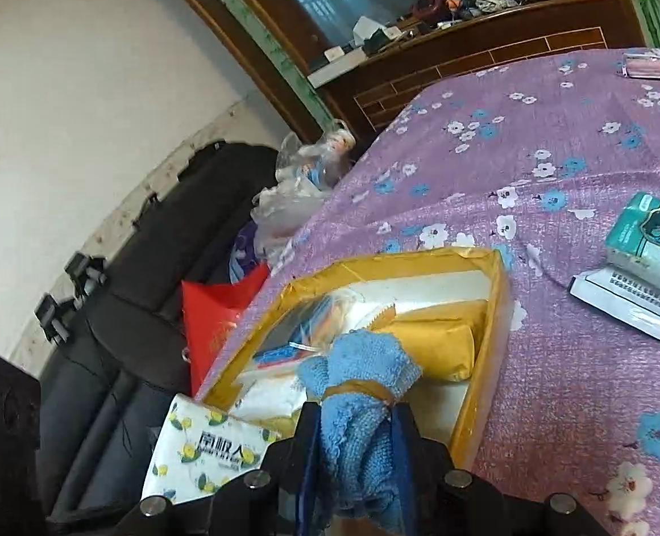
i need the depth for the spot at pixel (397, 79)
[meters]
About 1.116 meters.

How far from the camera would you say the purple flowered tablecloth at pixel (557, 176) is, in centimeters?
About 24.2 centimeters.

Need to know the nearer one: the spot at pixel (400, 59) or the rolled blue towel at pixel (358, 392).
The rolled blue towel at pixel (358, 392).

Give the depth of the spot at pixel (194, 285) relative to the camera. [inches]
About 32.7 inches.

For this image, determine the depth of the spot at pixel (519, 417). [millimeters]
About 139 millimeters.

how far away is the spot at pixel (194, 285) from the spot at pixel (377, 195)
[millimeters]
About 603 millimeters.

